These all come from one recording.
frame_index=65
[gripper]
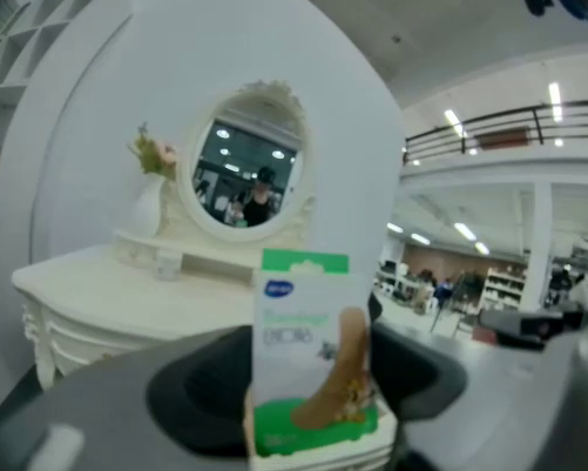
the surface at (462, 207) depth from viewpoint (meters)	2.74
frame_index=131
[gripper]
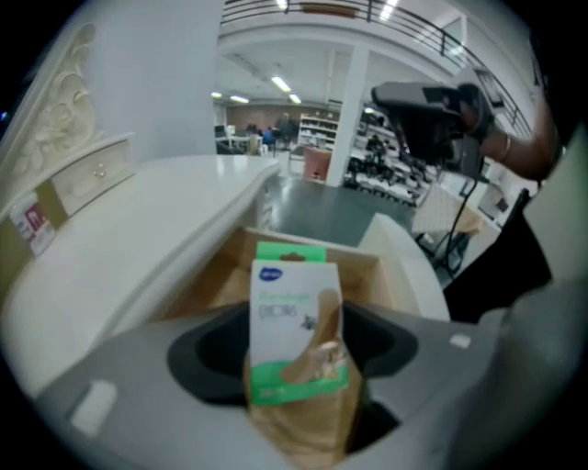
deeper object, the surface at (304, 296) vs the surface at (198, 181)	surface at (198, 181)
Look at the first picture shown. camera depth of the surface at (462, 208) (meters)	2.78
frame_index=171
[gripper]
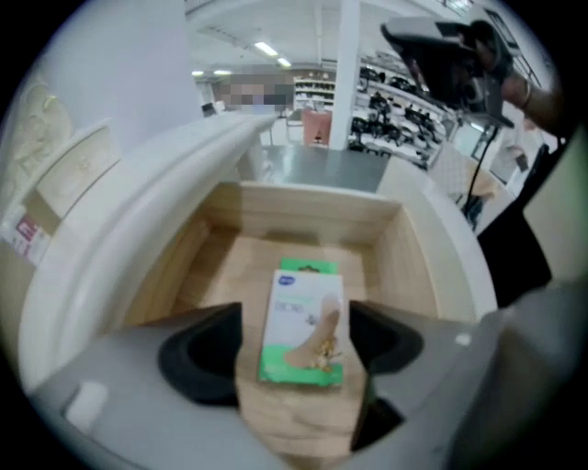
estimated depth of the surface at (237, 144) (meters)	0.10
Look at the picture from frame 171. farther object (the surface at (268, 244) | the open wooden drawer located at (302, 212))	surface at (268, 244)
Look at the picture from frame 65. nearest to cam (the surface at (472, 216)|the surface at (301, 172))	surface at (301, 172)
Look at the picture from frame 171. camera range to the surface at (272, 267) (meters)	0.16
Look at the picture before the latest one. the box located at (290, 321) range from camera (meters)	0.08
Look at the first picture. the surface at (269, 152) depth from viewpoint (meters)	0.72
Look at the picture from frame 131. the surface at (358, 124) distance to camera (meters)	1.50
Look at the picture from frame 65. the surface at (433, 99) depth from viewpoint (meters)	2.96
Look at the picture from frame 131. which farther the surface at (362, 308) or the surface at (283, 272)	surface at (283, 272)
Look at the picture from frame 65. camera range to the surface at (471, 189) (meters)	1.97
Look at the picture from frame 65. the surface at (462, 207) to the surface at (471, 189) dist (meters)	1.05
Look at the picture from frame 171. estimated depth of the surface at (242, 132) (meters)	0.10
